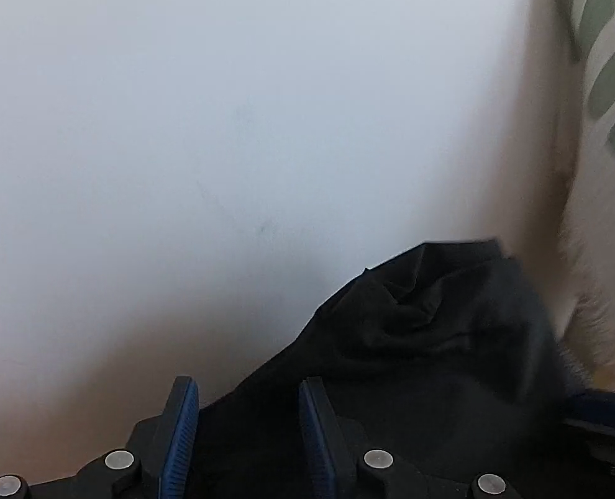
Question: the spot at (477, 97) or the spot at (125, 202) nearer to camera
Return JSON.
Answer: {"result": "spot at (125, 202)"}

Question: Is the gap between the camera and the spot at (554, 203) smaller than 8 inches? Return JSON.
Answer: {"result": false}

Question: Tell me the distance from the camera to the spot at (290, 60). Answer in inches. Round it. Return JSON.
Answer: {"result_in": 6}

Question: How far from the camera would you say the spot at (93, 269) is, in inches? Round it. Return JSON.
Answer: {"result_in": 5}

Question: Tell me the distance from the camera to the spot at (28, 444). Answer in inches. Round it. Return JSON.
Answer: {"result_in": 6}

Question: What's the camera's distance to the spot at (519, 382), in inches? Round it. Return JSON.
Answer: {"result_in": 6}

